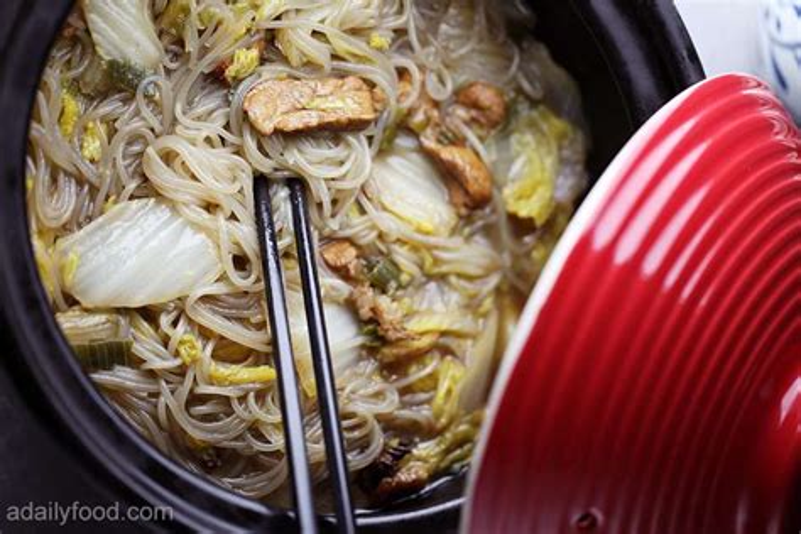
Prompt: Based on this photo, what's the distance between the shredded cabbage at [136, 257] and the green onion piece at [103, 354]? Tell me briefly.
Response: approx 3.3 centimetres

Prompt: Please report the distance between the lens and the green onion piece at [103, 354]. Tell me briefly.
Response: About 59.4 centimetres.

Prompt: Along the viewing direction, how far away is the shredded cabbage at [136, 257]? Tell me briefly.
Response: Around 59.2 centimetres.

